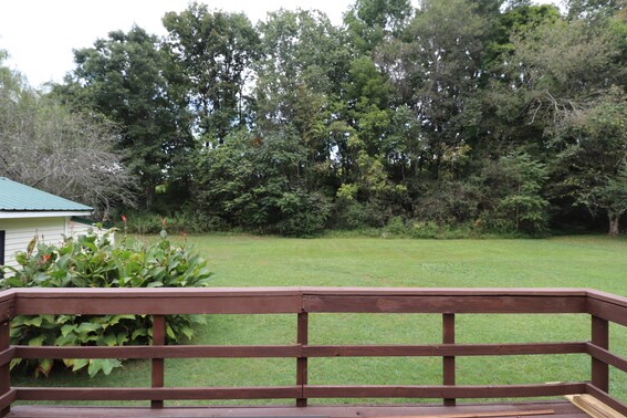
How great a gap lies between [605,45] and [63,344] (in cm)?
2159

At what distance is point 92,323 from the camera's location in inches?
129

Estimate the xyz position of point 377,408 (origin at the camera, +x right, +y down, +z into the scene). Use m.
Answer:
(0.33, 1.02, 1.80)

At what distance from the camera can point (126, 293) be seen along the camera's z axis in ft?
5.23

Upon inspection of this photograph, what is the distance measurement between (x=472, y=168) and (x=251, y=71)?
50.0 ft

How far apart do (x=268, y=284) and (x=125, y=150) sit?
43.8ft

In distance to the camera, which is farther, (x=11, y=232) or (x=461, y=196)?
(x=461, y=196)

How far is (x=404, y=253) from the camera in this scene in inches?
460

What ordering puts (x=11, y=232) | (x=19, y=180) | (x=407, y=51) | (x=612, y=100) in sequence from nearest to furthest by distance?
1. (x=11, y=232)
2. (x=19, y=180)
3. (x=612, y=100)
4. (x=407, y=51)

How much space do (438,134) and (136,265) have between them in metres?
19.1

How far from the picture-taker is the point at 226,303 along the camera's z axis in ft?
5.31

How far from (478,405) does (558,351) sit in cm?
51

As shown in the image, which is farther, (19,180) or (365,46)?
(365,46)

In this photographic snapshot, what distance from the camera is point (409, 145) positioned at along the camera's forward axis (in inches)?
761

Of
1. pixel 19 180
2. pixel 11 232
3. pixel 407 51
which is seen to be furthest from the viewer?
pixel 407 51

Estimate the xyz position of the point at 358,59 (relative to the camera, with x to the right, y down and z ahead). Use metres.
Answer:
(2.75, -9.16, 20.83)

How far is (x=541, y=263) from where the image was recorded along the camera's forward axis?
9730 mm

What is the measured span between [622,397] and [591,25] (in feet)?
67.6

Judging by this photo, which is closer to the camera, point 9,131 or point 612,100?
point 9,131

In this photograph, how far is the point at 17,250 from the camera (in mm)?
5468

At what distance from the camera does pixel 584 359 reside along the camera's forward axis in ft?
12.7

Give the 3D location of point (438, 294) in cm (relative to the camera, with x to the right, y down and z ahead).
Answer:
(62, 42, 173)

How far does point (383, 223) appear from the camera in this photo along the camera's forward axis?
17835mm
